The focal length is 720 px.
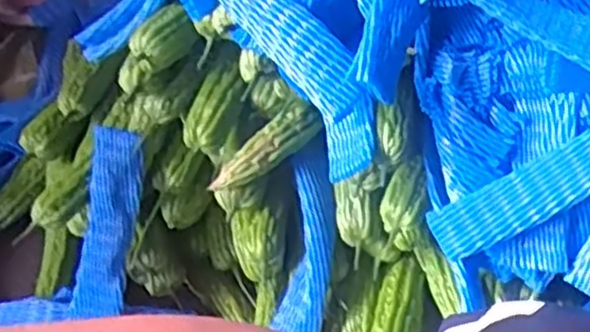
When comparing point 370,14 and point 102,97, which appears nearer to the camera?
point 370,14

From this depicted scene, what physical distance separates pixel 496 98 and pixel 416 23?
9.9 centimetres

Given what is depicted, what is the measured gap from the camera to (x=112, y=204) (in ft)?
2.671

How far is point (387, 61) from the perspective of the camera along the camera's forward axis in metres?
0.575

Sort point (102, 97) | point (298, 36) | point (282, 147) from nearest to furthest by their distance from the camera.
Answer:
point (298, 36) → point (282, 147) → point (102, 97)

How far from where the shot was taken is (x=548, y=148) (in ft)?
2.055

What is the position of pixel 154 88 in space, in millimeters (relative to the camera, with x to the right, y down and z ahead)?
(-139, -78, 759)

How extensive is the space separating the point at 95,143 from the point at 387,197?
1.044 ft

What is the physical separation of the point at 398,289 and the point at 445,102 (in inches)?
9.24

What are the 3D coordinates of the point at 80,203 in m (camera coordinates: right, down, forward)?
(-0.220, 0.039, 0.802)

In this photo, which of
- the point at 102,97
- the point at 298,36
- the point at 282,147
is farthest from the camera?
the point at 102,97

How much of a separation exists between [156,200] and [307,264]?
0.188 m

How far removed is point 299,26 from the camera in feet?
1.910

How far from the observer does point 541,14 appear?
1.857 ft

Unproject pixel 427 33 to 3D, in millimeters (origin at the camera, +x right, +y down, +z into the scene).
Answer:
(117, -117, 626)

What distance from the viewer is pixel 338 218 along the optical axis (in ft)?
2.494

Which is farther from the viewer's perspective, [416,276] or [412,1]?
[416,276]

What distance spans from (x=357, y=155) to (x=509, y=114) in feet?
0.466

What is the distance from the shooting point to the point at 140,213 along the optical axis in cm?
84.6

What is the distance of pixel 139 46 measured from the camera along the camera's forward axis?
28.24 inches

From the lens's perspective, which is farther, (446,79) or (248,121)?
(248,121)

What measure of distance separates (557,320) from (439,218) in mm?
234

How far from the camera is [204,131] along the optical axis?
749 mm
